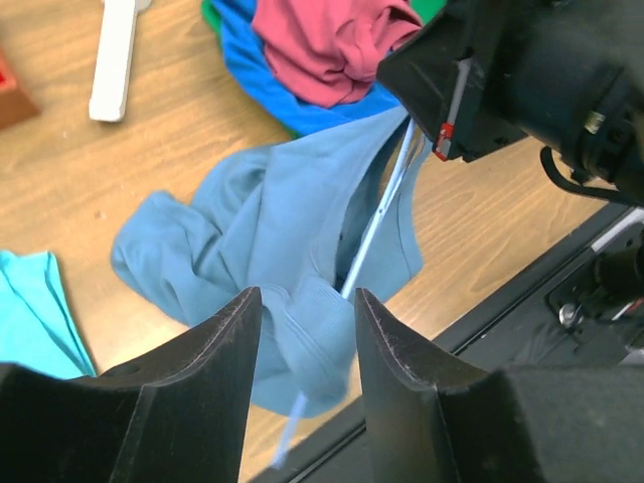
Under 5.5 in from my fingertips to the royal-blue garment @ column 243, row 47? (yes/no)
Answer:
No
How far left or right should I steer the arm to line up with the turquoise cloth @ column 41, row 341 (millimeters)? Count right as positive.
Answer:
-244
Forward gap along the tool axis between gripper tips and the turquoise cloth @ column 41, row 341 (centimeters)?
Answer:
8
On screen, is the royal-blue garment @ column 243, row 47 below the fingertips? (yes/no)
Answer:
No
